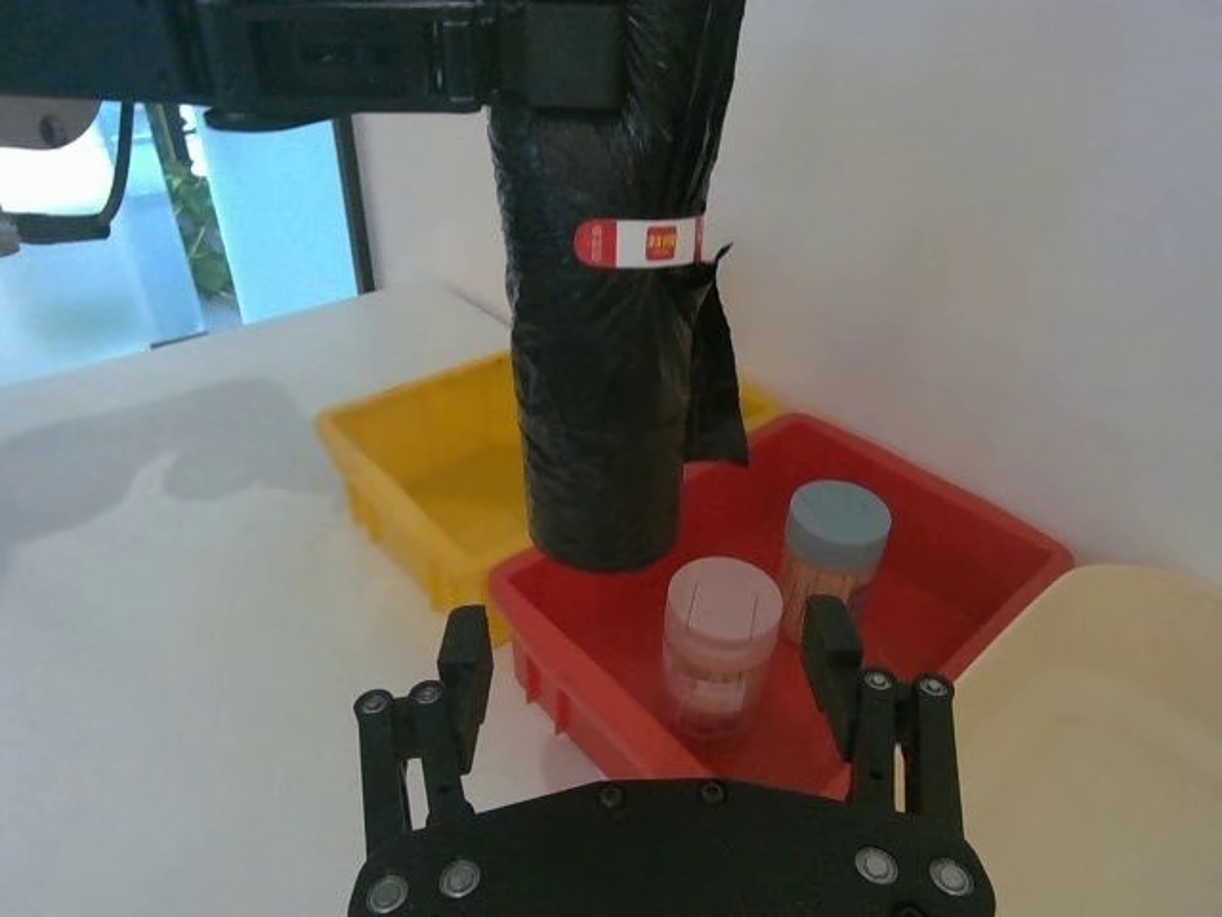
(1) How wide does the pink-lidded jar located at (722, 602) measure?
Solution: 4.5 centimeters
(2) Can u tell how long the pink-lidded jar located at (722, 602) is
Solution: 8.5 centimeters
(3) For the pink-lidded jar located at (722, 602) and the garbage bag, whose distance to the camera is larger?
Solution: the pink-lidded jar
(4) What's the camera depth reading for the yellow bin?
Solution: 51.5 centimeters
